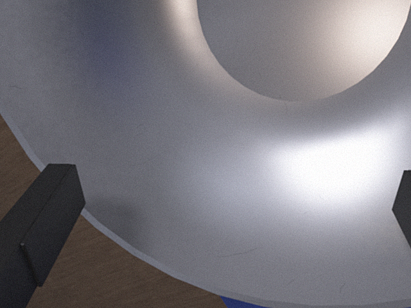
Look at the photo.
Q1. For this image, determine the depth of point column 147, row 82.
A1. 147 millimeters.

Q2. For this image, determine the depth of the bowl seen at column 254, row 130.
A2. 150 millimeters.

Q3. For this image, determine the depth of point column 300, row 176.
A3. 142 millimeters.

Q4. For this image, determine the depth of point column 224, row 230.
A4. 137 millimeters.

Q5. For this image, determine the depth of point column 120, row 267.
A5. 1271 millimeters.

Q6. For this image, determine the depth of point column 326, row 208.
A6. 134 millimeters.

